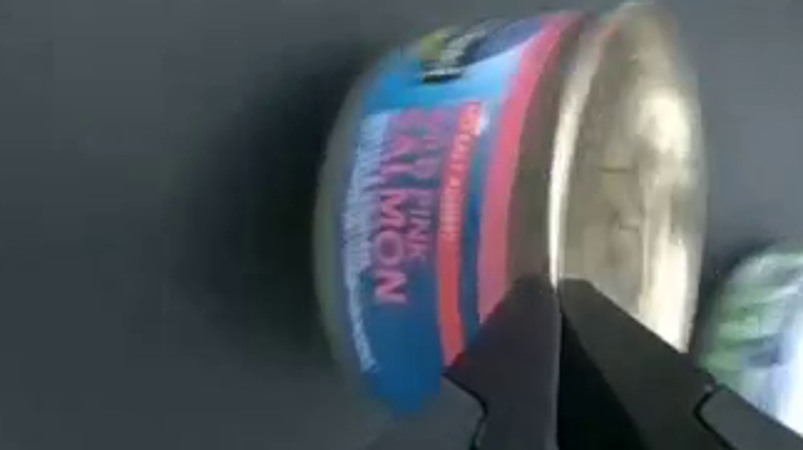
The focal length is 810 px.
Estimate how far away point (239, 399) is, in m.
0.160
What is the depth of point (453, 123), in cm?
13.4
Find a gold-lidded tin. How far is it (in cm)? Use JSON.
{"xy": [515, 162], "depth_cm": 12.4}
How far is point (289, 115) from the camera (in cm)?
16.4
